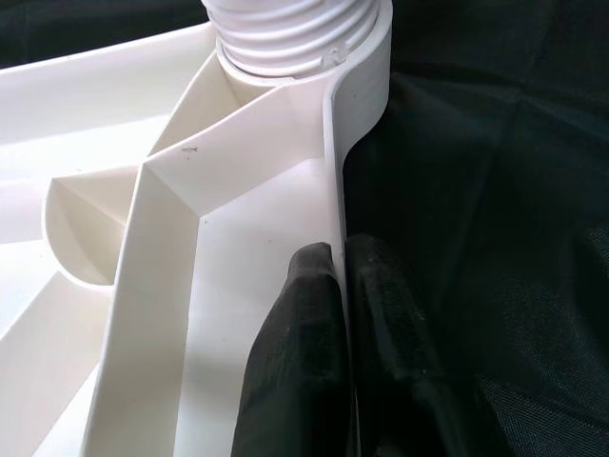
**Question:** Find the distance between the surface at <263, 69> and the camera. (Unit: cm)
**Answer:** 12.3 centimetres

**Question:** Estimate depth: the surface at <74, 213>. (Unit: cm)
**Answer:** 14.3 centimetres

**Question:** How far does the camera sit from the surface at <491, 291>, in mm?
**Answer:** 102 millimetres

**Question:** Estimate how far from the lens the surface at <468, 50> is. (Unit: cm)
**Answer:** 14.2 centimetres

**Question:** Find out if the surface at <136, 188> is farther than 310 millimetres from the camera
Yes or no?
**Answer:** No

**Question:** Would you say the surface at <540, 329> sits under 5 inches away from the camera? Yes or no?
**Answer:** Yes

